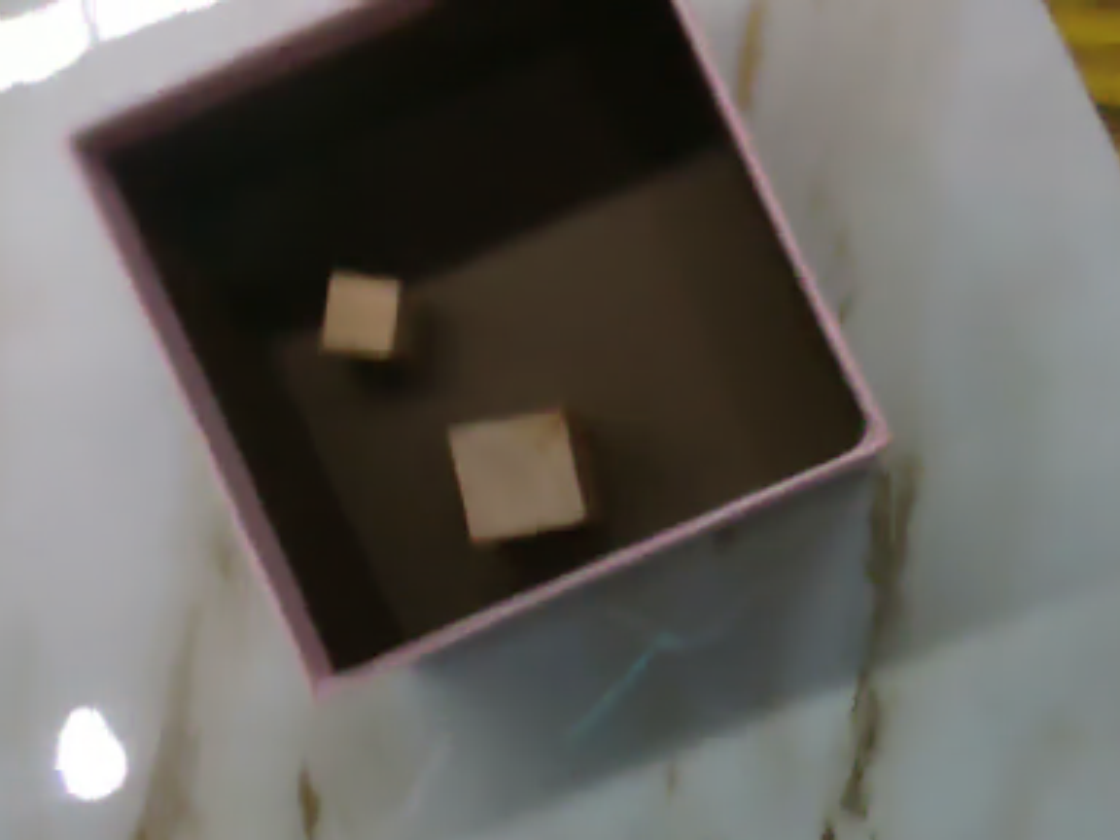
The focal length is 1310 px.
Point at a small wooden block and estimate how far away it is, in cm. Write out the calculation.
Position in the image: (517, 453)
Edge pixels: (462, 487), (582, 463)
Size in the image = sqrt((582 - 462)^2 + (487 - 463)^2) = 122 px
Real size: about 3.2 cm
Distance = focal length * real size / size in the image = 1310 * 3.2 / 122 = 34.4 cm
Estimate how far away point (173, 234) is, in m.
0.343
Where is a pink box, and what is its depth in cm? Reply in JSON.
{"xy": [471, 147], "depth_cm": 36.7}
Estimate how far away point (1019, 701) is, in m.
0.364
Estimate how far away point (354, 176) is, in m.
0.368
